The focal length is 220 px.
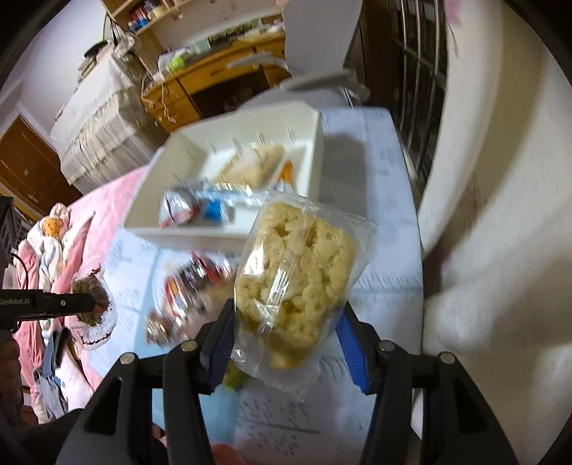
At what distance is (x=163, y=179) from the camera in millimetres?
365

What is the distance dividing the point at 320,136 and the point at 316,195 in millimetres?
96

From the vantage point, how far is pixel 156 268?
13.53 inches

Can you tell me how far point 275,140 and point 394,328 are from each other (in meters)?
0.36

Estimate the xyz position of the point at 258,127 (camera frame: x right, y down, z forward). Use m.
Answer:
(-0.051, -0.214, 0.354)

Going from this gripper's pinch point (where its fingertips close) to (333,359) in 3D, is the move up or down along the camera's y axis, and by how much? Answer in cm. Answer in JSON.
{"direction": "down", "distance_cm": 9.1}

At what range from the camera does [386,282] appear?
239 mm

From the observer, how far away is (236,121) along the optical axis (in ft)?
1.13

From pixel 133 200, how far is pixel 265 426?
15.81 inches

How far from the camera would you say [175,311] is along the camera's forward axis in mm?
272

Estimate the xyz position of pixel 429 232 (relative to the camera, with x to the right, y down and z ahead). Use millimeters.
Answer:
(170, -16, 221)

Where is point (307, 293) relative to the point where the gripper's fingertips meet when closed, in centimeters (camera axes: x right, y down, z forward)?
(0.9, -1.4, -2.7)

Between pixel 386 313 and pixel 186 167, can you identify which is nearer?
pixel 386 313

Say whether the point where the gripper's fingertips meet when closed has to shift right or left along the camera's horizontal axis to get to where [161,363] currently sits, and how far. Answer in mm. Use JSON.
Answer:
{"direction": "left", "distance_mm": 51}

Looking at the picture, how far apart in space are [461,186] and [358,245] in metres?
0.13

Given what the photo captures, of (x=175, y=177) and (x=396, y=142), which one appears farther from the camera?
(x=175, y=177)

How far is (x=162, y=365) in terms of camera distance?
6.7cm

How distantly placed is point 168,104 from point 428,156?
4.616 ft

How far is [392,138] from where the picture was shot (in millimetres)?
326

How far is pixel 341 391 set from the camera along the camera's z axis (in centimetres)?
20.1

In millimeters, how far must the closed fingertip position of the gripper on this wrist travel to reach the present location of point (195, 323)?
118

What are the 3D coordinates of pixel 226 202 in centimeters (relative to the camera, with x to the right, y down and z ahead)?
(-9.6, -7.0, 33.6)

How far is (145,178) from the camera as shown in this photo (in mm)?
328

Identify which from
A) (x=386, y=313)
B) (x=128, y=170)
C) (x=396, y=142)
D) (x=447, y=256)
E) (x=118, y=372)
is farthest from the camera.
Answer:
(x=128, y=170)

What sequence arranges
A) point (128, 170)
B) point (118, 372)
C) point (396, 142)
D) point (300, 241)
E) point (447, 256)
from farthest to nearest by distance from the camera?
1. point (128, 170)
2. point (396, 142)
3. point (447, 256)
4. point (300, 241)
5. point (118, 372)

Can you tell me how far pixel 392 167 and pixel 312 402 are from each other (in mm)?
345

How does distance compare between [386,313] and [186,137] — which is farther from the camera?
[186,137]
